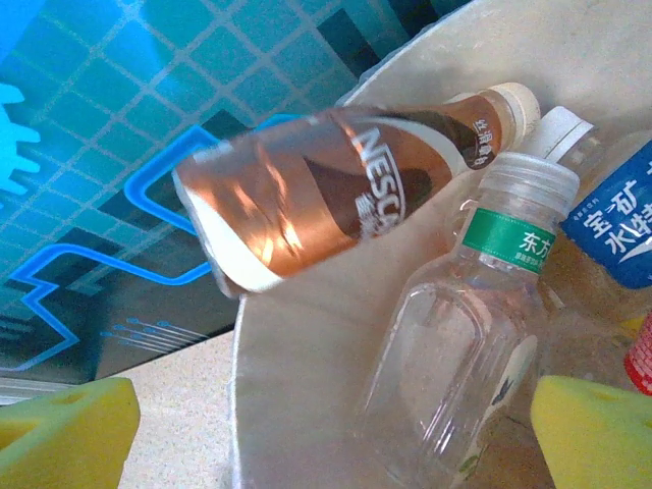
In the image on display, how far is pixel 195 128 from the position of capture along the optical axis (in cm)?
30.1

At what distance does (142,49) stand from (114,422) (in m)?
0.238

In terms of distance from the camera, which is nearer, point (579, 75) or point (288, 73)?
point (579, 75)

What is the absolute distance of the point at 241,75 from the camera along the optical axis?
0.873 ft

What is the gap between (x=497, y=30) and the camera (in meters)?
0.174

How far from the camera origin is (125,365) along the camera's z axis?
2.483 ft

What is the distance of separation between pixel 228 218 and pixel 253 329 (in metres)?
0.074

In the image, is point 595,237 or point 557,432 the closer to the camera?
point 557,432

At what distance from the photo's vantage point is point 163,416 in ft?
2.154

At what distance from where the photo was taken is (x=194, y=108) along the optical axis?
0.285 meters

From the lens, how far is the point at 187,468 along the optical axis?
582 millimetres

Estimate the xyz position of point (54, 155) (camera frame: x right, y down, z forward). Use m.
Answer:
(-0.215, -0.074, 0.311)

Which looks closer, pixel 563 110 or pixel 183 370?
pixel 563 110

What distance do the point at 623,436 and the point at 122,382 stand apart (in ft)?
0.320

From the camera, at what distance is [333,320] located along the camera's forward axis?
220mm

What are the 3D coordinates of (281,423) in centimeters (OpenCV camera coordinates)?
(-2.0, 7.6, 17.2)

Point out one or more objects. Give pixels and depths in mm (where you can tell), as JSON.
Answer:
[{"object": "green neck band", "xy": [501, 238]}, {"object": "brown bottle", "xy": [336, 193], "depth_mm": 133}]

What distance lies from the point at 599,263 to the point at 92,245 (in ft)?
1.446
